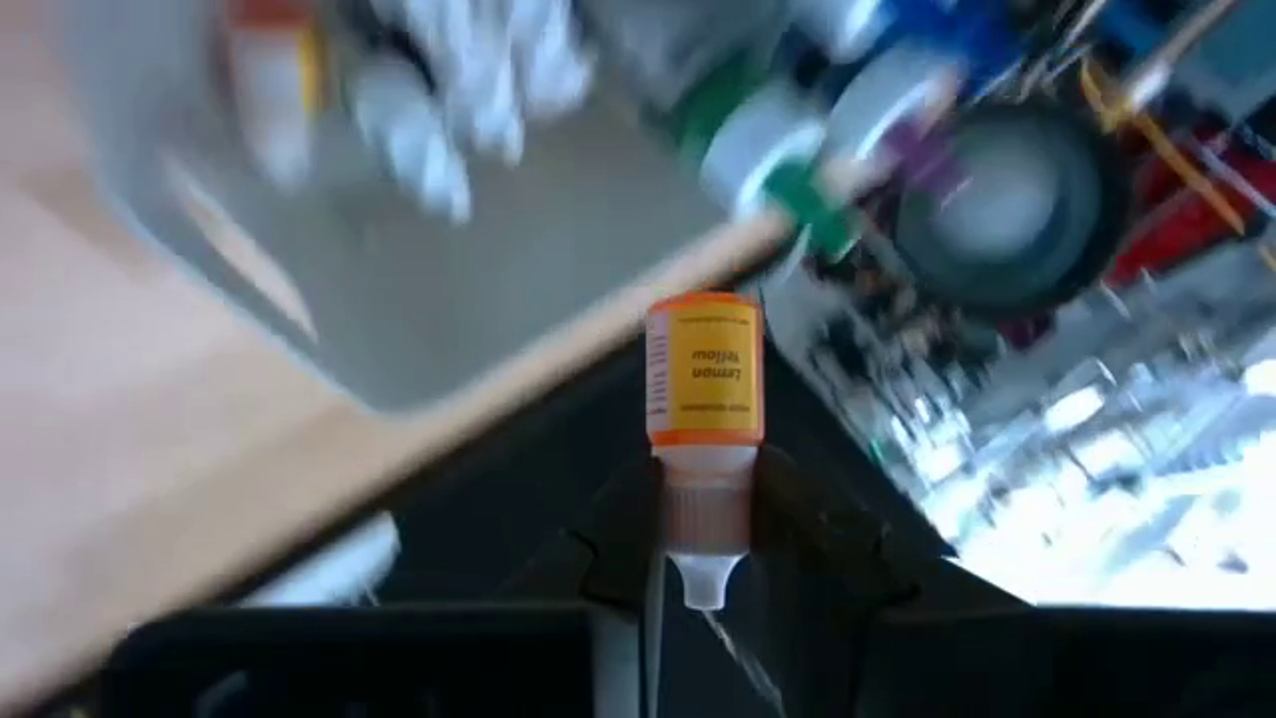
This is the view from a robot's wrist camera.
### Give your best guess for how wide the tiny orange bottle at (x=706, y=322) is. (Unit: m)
0.015 m.

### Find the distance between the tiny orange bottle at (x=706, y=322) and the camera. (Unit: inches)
3.8 in.

